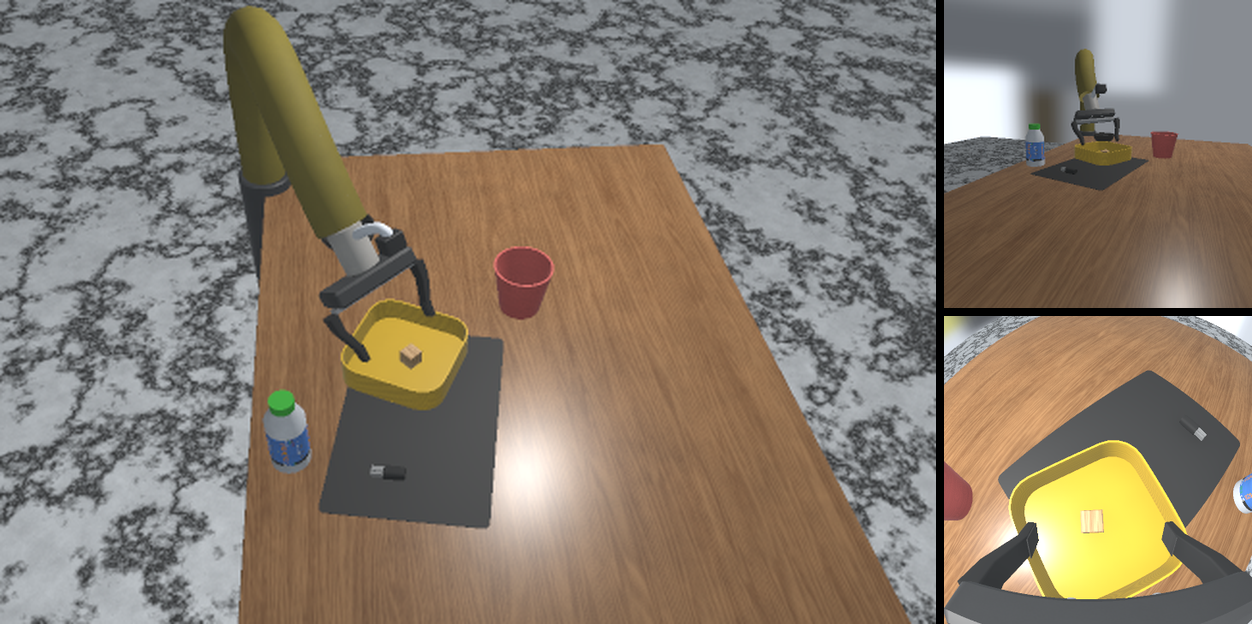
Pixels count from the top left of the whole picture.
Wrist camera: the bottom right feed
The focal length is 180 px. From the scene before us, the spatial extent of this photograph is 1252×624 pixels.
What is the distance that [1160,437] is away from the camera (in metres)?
0.231

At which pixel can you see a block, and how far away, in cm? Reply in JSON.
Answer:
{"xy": [1092, 521], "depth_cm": 16.9}

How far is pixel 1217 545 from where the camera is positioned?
0.573 feet

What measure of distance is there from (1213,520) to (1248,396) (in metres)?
0.298

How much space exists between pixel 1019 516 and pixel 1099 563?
0.100 meters

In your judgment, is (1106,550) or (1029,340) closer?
(1106,550)

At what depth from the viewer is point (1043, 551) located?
0.178 meters

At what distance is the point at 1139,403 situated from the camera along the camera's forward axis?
0.834 ft

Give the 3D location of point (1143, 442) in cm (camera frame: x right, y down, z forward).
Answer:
(5.9, -3.6, 22.8)

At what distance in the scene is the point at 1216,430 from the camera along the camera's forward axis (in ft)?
0.770

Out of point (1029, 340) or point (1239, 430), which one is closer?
point (1239, 430)

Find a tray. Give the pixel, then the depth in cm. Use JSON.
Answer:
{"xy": [1125, 523], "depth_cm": 18.8}

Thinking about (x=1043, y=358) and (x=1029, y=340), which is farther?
(x=1029, y=340)

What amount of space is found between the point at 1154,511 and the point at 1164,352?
33.4 centimetres

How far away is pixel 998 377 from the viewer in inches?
11.84

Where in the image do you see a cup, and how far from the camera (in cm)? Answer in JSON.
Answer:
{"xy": [946, 493], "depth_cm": 14.6}

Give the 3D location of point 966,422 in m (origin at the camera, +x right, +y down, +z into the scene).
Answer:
(-0.239, -0.087, 0.259)

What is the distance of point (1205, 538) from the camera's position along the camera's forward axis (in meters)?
0.179

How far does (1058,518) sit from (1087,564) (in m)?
0.061

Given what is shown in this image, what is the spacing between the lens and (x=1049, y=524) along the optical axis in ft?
0.623
